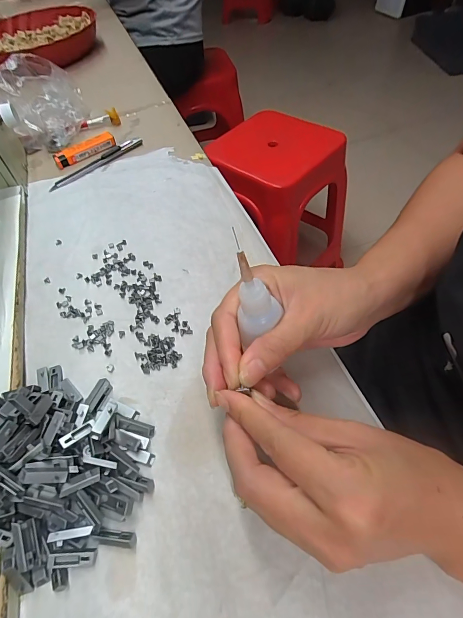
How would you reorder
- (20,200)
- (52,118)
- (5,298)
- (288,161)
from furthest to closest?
(288,161)
(52,118)
(20,200)
(5,298)

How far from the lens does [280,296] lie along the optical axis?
0.205 meters

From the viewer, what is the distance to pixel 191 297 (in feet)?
0.965

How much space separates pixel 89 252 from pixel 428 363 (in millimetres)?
309

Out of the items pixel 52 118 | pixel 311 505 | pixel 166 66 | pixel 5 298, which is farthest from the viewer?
pixel 166 66

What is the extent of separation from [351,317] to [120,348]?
0.171 metres

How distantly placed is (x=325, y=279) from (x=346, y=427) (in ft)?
0.270

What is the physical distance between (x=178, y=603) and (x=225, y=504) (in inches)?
2.02

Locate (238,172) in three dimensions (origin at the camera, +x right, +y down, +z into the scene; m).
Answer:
(0.015, -0.327, 0.825)

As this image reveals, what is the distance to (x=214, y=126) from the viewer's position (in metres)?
1.572

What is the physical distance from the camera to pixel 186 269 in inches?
12.29

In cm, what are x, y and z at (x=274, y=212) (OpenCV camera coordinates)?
(10.0, -23.0, 83.3)

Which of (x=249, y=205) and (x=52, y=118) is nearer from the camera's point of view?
(x=52, y=118)

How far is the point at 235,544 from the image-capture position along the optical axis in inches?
7.62

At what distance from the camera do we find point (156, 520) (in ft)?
0.662

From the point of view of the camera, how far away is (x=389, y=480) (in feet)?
0.475

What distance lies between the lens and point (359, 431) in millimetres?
171

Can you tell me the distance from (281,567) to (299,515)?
6.6 centimetres

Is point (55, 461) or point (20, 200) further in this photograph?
point (20, 200)

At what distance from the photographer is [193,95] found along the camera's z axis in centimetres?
112.3

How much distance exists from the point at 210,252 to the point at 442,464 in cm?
23.0

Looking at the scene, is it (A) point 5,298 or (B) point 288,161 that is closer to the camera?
(A) point 5,298

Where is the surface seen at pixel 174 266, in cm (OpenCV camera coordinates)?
(-5.4, -4.0, 31.7)
